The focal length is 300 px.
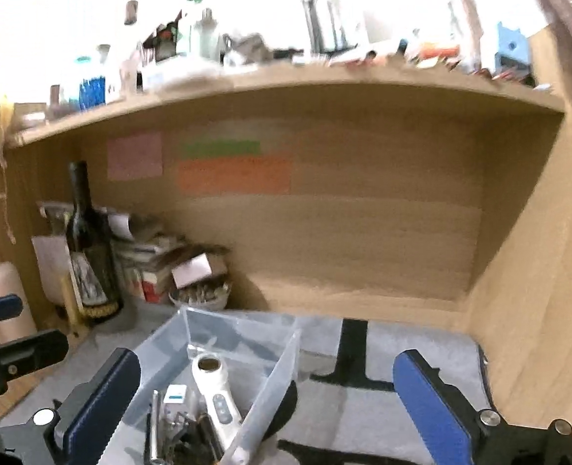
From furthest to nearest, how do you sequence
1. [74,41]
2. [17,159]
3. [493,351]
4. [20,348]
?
[74,41] > [17,159] > [493,351] > [20,348]

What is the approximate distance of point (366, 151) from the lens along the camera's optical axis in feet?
1.473

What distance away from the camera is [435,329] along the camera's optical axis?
0.421 meters

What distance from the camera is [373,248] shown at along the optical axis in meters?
0.486

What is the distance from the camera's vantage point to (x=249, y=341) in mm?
363

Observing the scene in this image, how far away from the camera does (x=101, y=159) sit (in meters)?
0.560

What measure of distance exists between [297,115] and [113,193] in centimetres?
41.4

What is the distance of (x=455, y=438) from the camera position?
0.059 metres

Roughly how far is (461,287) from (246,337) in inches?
14.62

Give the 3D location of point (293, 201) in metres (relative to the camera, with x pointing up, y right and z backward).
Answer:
(0.051, 0.013, -0.496)

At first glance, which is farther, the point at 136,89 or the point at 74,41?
the point at 74,41

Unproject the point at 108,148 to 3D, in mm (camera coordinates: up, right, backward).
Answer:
(190, -372, -550)

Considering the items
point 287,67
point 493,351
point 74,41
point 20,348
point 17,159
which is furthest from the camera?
point 74,41

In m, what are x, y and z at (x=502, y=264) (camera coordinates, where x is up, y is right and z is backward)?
(-0.034, 0.296, -0.334)

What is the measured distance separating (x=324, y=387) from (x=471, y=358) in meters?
0.214

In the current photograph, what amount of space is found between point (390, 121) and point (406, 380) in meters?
0.418

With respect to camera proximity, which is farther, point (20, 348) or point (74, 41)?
point (74, 41)

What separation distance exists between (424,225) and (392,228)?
0.054 metres

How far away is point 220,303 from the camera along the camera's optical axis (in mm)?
492

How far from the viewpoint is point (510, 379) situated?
25.5 centimetres

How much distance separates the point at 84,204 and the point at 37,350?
35.0 centimetres

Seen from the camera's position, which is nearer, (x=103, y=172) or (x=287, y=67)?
(x=287, y=67)

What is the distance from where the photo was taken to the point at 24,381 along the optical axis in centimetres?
28.1
